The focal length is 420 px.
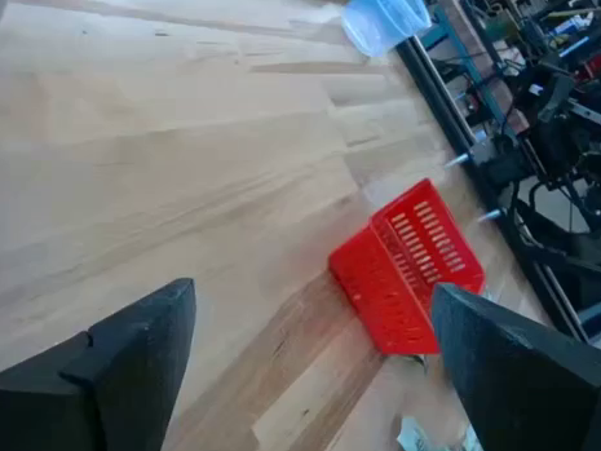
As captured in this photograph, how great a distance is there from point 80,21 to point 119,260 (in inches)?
6.19

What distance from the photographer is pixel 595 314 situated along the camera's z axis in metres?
0.770

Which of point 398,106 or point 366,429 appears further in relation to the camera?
point 398,106

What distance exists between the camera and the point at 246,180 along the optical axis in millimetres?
303

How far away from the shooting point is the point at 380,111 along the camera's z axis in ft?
1.775

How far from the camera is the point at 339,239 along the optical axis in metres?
0.357

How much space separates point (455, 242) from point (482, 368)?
0.334 meters

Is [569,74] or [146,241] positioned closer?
[146,241]

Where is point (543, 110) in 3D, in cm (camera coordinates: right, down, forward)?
(30.1, -14.3, 53.1)

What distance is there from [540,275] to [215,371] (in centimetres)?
70.0

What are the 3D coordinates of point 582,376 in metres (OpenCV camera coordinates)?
(0.042, 0.023, 0.064)

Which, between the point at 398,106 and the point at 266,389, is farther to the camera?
the point at 398,106

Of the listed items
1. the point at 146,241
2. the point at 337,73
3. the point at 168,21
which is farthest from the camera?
the point at 337,73

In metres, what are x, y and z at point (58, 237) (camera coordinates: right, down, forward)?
(-0.114, 0.006, 0.191)

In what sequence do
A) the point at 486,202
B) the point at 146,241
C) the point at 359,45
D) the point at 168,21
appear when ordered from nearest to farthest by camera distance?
the point at 146,241
the point at 168,21
the point at 359,45
the point at 486,202

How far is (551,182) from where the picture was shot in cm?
67.6

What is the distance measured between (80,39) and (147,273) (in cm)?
15.0

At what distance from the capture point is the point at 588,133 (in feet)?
1.765

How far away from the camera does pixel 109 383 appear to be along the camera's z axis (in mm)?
62

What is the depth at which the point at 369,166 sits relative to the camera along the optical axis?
17.87 inches

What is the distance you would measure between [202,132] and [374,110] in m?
0.298

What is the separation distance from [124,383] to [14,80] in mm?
208

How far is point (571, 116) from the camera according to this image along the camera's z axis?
54.1 centimetres
